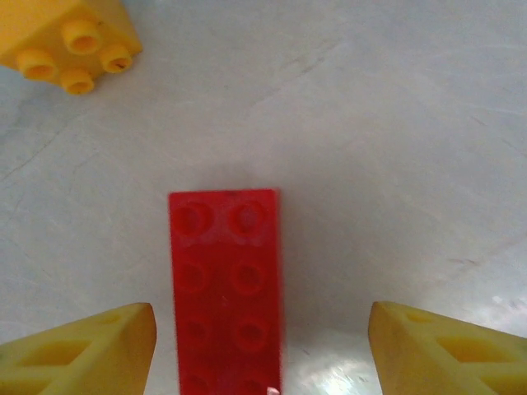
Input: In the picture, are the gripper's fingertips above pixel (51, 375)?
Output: yes
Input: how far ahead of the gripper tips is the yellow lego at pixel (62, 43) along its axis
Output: 3.3 cm
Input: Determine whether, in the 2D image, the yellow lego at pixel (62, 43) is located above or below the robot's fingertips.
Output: above
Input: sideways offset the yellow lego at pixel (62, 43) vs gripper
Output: 5.6 cm left
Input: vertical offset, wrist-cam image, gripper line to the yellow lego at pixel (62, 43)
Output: 7.2 cm up
